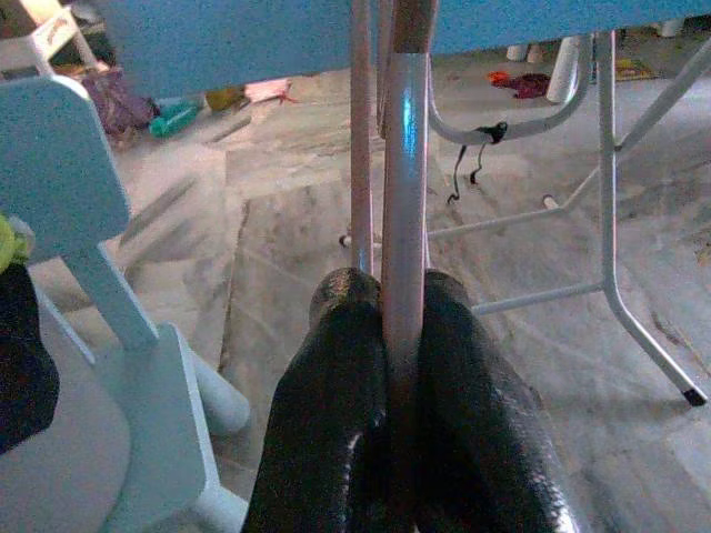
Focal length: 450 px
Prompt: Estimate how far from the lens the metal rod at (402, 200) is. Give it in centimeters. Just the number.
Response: 7.1

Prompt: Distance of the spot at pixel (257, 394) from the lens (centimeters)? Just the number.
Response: 89.4

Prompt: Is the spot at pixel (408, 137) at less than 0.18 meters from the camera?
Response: yes

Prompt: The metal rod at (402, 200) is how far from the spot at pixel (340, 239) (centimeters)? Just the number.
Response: 111.6

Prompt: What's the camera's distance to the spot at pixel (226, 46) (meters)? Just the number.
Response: 0.188

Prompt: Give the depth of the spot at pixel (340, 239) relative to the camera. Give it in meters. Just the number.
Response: 1.184

